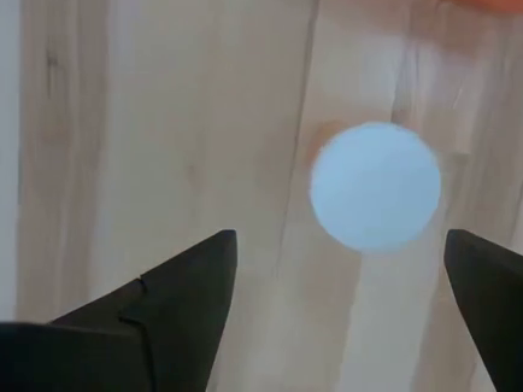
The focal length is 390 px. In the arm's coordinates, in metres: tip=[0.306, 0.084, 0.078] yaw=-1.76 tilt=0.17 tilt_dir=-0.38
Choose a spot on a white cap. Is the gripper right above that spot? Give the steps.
White cap: at (376, 185)
Going straight down, the gripper lands at: (333, 218)
Offset right in the image ≈ 0.014 m
Offset up in the image ≈ 0.012 m
Image right, in the arm's axes = (cos(yaw), sin(yaw)) = (cos(-1.76), sin(-1.76)) = (-0.188, -0.982)
Image up, in the arm's axes = (-sin(yaw), cos(yaw)) = (0.982, -0.188)
Move = offset right × image right + offset up × image up = 0.014 × (-0.188, -0.982) + 0.012 × (0.982, -0.188) = (0.009, -0.016) m
New position = tip + move = (0.306, 0.084) + (0.009, -0.016) = (0.315, 0.068) m
Length of the move = √(0.009² + (-0.016)²) = 0.018 m
Lined up (within 0.02 m)? 0.018 < 0.02, so yes
